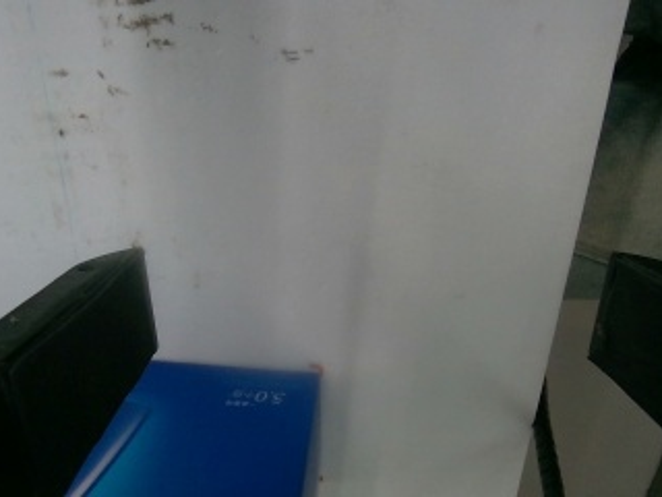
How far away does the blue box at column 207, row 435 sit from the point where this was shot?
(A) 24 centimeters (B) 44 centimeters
(A)
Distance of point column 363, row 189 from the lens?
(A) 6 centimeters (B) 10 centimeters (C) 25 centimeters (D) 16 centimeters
(C)
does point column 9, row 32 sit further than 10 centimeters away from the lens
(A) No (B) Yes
(B)
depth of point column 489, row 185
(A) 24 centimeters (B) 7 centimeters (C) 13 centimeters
(A)
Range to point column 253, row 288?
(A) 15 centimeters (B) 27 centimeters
(B)
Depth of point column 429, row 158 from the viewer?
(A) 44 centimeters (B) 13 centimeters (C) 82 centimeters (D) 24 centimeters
(D)
